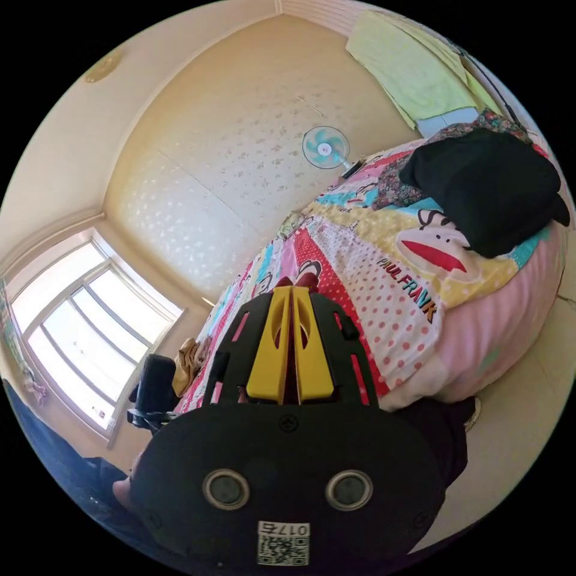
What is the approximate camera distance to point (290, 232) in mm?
1180

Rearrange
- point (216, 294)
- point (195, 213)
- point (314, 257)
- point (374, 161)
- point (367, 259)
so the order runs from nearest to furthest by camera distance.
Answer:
point (367, 259) < point (314, 257) < point (374, 161) < point (195, 213) < point (216, 294)

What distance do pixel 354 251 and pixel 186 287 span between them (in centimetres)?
223.1

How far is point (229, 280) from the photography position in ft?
6.259

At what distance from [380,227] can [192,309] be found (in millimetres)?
2183

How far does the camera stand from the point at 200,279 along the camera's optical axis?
6.303 ft

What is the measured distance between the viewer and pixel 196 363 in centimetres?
72.1

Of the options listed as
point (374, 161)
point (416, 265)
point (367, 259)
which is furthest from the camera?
point (374, 161)

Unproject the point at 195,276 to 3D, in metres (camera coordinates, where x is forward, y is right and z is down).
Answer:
(1.894, -1.167, -0.218)

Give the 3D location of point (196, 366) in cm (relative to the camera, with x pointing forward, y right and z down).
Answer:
(71.1, -45.7, 35.4)

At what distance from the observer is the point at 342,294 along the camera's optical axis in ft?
0.975

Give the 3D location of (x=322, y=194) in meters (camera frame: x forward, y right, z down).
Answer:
(1.312, 0.288, -0.872)

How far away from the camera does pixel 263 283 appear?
818mm

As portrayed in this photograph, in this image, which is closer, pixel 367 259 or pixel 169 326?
pixel 367 259

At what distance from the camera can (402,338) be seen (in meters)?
0.160

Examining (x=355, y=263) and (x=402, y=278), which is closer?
(x=402, y=278)

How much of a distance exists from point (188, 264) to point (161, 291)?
506 mm

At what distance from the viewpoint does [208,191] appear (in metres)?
1.361

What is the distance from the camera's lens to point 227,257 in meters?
1.744

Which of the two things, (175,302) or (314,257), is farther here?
(175,302)

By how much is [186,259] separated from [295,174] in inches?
59.49

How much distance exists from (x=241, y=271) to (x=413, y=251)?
5.836 feet

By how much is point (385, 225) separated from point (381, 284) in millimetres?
185
